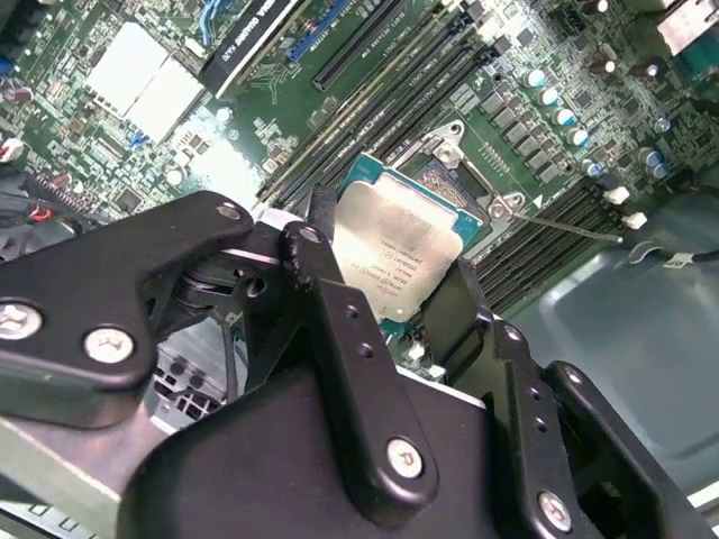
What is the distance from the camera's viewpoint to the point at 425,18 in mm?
218

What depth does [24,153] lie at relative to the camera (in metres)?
0.25

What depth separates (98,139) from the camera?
0.24m

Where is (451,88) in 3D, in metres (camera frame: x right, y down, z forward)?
(0.049, -0.094, 0.232)

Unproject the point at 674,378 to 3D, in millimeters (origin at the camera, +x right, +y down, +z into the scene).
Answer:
(138, 49, 192)

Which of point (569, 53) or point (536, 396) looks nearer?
point (536, 396)

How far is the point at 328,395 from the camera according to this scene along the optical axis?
7.1 cm

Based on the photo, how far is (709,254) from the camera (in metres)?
0.22

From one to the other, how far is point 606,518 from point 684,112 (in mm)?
239

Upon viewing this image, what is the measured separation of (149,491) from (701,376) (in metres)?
0.21

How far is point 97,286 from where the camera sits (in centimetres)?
6.6

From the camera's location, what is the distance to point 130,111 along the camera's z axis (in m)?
0.23

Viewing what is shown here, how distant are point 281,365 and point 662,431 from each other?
17.2 cm

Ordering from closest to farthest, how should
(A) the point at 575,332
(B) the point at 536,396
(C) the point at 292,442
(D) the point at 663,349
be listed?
(C) the point at 292,442, (B) the point at 536,396, (D) the point at 663,349, (A) the point at 575,332

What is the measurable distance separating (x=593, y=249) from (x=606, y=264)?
1.1cm

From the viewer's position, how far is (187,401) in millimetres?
313

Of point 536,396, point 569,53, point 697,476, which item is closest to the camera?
point 536,396

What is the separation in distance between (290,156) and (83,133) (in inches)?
4.50

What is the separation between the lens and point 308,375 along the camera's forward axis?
0.08 meters

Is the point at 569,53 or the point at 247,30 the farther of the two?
the point at 569,53

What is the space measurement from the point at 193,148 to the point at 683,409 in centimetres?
26.5

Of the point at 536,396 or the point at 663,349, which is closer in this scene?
the point at 536,396

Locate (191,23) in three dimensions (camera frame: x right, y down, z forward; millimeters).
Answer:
(-83, -122, 220)
